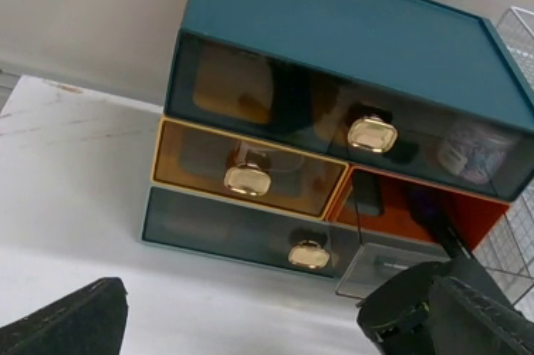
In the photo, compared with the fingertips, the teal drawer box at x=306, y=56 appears higher.
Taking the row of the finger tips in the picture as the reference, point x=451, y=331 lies below it.
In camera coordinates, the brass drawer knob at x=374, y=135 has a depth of 45.3 centimetres.
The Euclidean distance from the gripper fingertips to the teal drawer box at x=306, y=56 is 31.5 centimetres.
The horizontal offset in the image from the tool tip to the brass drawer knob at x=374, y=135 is 7.1 centimetres to the right.
